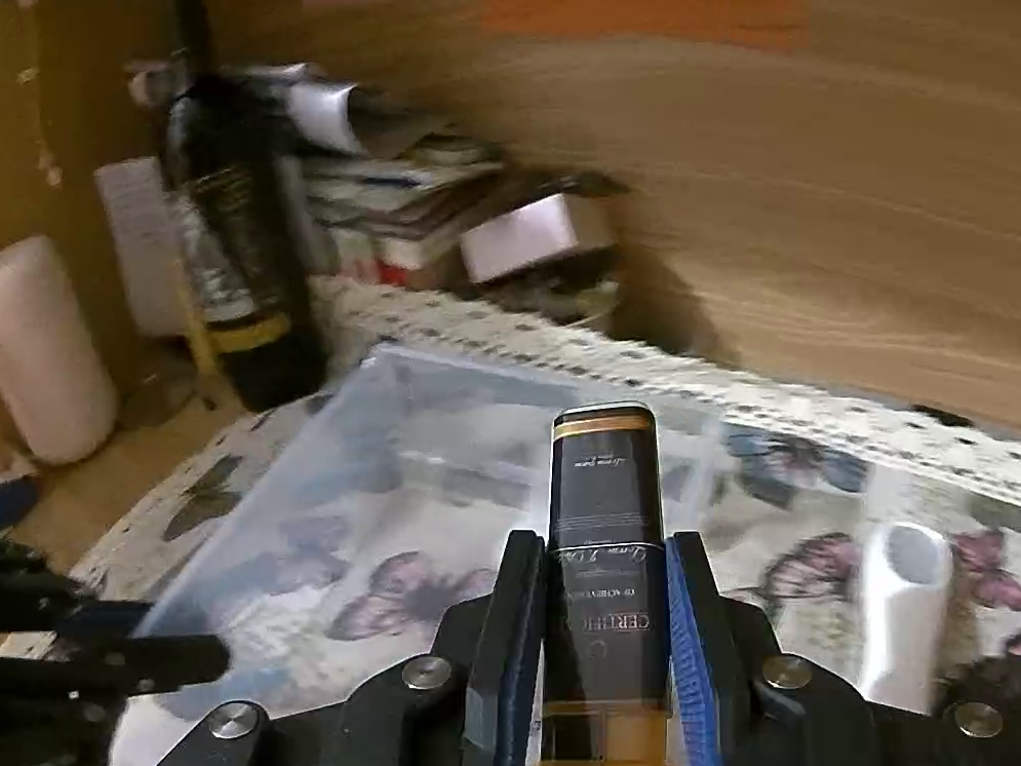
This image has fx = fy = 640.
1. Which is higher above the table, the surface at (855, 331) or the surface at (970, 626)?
the surface at (855, 331)
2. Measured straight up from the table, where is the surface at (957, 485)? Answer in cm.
approximately 0.0 centimeters
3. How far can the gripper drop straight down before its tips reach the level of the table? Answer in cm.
approximately 12.2 centimeters
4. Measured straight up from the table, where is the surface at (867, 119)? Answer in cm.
approximately 16.4 centimeters
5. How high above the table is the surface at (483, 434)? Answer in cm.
approximately 3.7 centimeters
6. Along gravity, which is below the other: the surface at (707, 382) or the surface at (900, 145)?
the surface at (707, 382)
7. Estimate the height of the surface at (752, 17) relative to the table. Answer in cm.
approximately 21.6 centimeters
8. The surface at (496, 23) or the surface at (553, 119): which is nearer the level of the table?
the surface at (553, 119)
